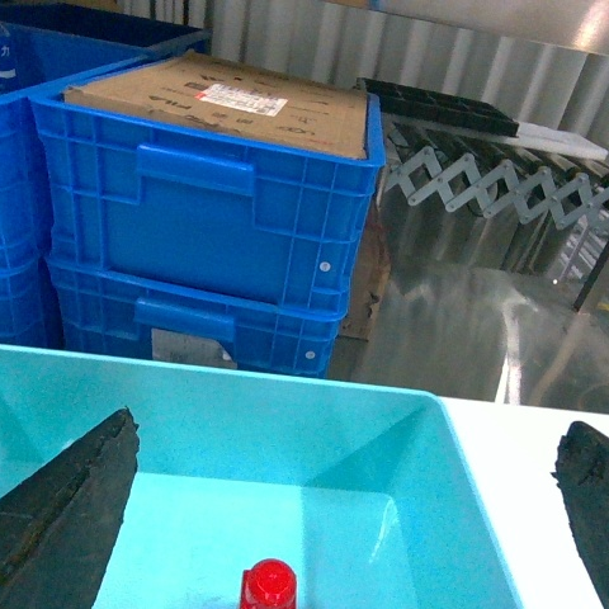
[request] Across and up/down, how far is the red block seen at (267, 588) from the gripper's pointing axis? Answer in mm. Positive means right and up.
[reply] (-29, -188)
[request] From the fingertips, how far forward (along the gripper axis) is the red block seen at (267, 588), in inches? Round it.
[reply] 3
